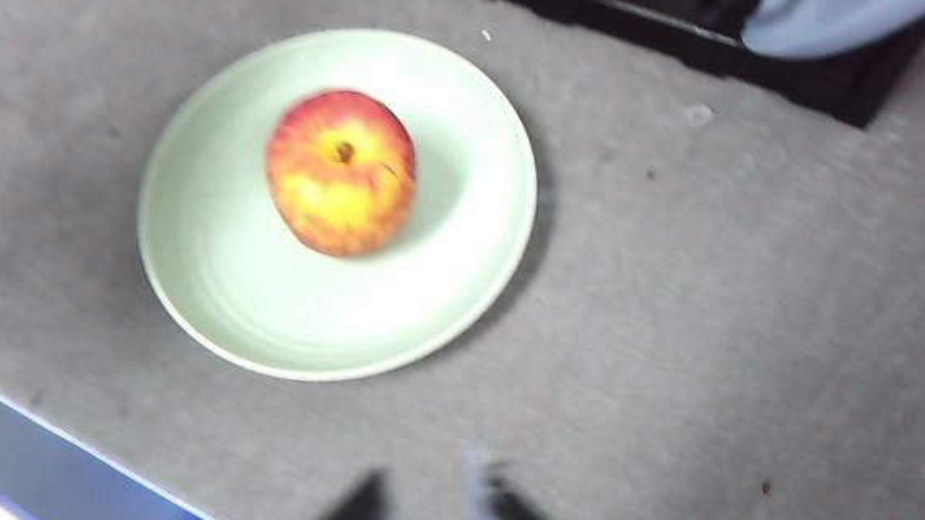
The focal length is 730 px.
<question>Set the gripper width for the plate: how wide is it? Use a full sentence.</question>
<answer>Edge to edge, the plate spans 7.9 inches.</answer>
<question>What's the camera's distance to the plate? Use a full sentence.</question>
<answer>The scene depth at the plate is 14.7 inches.</answer>
